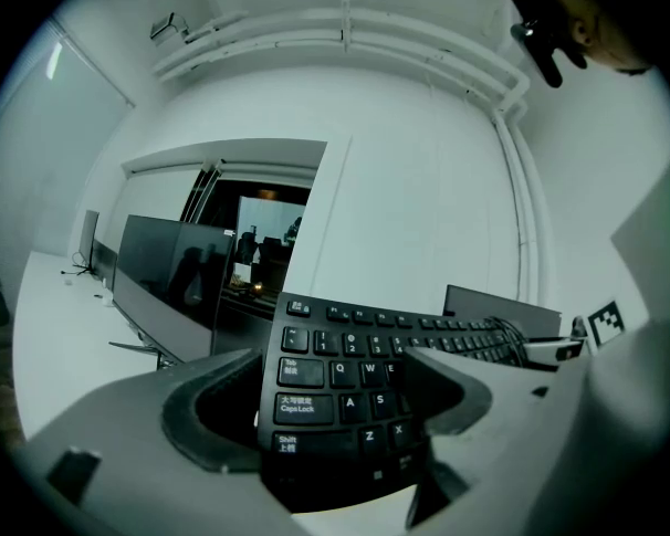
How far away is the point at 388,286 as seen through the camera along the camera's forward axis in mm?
590

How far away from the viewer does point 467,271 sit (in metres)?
0.60

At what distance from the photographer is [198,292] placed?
31.6 centimetres

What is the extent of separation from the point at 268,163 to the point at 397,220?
32.02 inches

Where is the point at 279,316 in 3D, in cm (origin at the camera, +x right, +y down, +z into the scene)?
(-3.7, 3.3, 10.5)

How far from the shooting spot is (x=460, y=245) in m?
0.62

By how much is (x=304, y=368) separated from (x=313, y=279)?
49.8 cm

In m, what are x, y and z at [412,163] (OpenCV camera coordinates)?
(0.370, -0.496, 0.665)

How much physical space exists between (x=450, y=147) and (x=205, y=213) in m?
1.53

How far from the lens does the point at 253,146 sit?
2.396 feet

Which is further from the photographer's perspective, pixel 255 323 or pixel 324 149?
pixel 324 149

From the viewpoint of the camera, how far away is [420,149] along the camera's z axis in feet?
2.23

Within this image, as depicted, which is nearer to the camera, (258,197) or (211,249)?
(211,249)

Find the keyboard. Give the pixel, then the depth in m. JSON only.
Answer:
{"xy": [343, 391], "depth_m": 0.086}

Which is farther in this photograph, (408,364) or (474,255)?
(474,255)

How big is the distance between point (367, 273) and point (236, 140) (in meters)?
0.98

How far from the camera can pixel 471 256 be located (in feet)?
2.00

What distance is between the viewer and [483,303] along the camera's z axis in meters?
0.35
